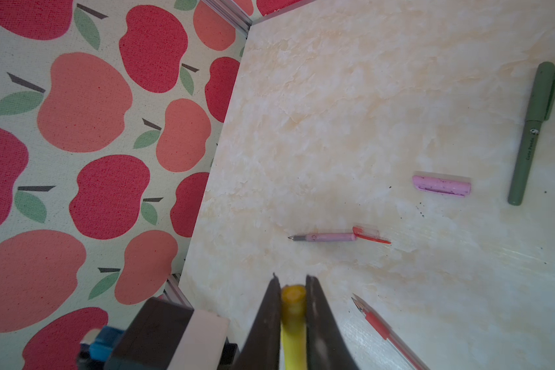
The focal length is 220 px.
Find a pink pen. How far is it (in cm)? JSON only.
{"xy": [329, 237], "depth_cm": 33.6}
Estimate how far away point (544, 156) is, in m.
0.216
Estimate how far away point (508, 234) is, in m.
0.221
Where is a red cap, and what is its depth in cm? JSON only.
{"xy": [370, 233], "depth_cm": 30.5}
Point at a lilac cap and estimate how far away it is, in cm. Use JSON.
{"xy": [441, 185], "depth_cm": 25.6}
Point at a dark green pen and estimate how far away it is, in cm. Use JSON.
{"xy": [532, 136], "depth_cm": 21.7}
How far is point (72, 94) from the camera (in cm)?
43.6
